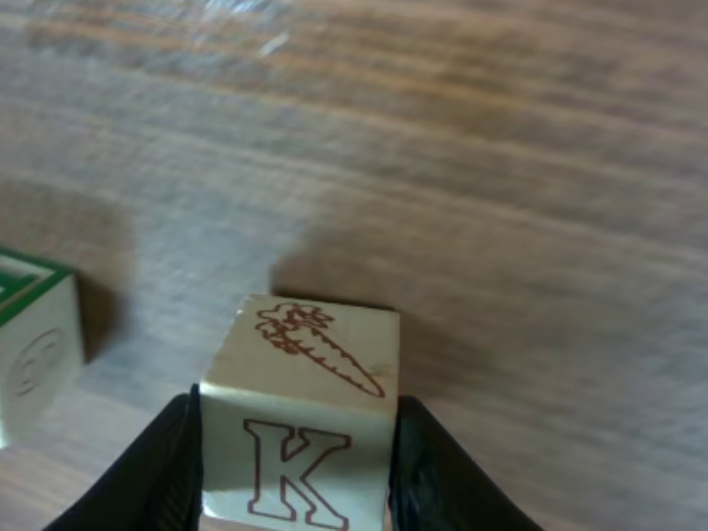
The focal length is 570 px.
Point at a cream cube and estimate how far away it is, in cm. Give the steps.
Pixel: (300, 379)
Edge pixels: (202, 404), (393, 427)
Size in pixels = √((393 - 202)² + (427 - 404)²) = 192 px
True size ≈ 2.9 cm
Depth = focal length · true size / size in pixels = 570 · 2.9 / 192 = 8.6 cm
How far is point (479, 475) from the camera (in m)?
0.066
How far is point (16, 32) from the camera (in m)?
0.111
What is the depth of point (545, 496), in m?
0.115
